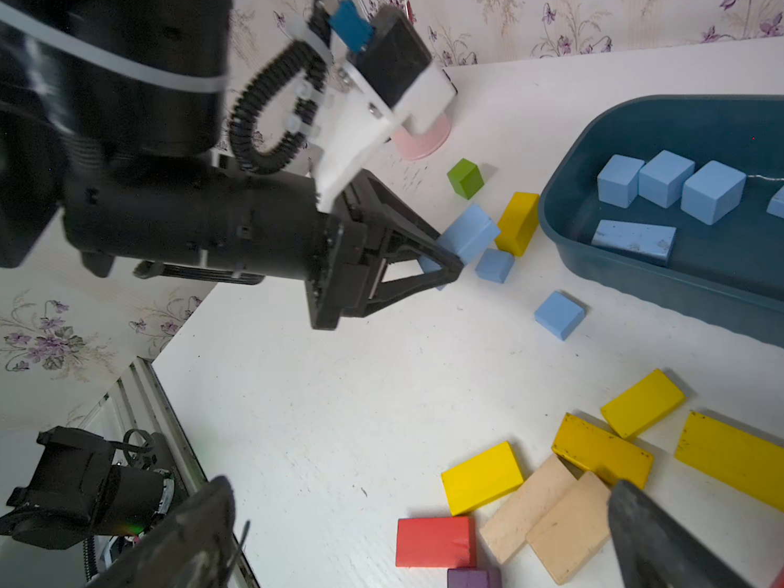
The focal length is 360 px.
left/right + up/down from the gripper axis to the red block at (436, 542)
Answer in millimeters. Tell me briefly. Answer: Move the gripper 8 millimetres right and 181 millimetres down.
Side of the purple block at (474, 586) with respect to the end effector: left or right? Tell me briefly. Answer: right
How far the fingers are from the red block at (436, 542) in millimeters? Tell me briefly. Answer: 205 millimetres, roughly.
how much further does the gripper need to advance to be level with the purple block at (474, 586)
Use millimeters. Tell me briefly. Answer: About 65 millimetres, forward only.
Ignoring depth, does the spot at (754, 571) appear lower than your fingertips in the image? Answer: Yes.
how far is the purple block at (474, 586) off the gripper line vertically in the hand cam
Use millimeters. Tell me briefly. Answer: Offset is 170 millimetres down.
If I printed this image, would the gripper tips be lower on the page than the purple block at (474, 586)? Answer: No.
